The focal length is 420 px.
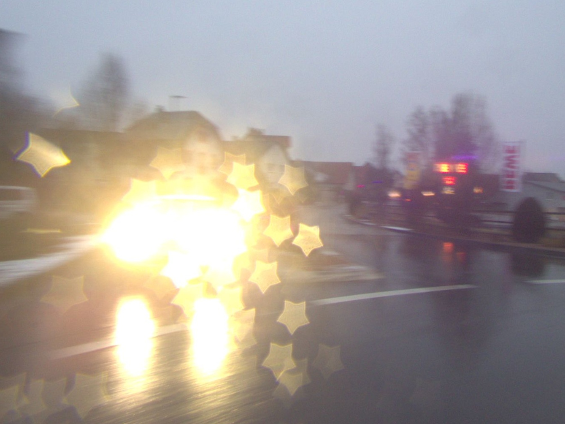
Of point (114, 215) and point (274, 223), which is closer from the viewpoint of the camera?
point (274, 223)

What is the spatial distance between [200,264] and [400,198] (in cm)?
1980

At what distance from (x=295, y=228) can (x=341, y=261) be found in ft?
11.7

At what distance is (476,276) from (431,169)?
4.81 m

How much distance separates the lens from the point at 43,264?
7946 millimetres

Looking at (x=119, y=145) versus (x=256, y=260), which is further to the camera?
(x=119, y=145)

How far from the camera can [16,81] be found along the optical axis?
14280mm

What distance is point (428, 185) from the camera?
21.0 metres

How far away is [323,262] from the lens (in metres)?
8.30

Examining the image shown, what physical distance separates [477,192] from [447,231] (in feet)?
9.37

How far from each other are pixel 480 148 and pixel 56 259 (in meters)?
15.9

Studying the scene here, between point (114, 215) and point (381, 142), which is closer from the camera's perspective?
point (114, 215)

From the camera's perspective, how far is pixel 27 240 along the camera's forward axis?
892 centimetres

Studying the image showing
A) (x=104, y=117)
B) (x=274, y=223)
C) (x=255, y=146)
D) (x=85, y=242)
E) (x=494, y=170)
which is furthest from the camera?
(x=255, y=146)

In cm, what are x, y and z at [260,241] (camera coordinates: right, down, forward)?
(-62, 82, 1219)

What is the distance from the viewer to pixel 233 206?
48.4 meters

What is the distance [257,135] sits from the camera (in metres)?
79.1

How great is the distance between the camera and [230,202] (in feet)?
165

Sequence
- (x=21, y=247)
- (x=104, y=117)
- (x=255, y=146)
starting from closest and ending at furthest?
(x=21, y=247)
(x=104, y=117)
(x=255, y=146)

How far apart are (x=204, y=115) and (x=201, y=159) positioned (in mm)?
4964

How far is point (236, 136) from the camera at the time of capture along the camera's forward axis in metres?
68.0

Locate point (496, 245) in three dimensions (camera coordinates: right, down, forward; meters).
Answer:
(7.42, 1.13, 13.94)

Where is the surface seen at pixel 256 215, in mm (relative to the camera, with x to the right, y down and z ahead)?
(-885, 97, 14922)
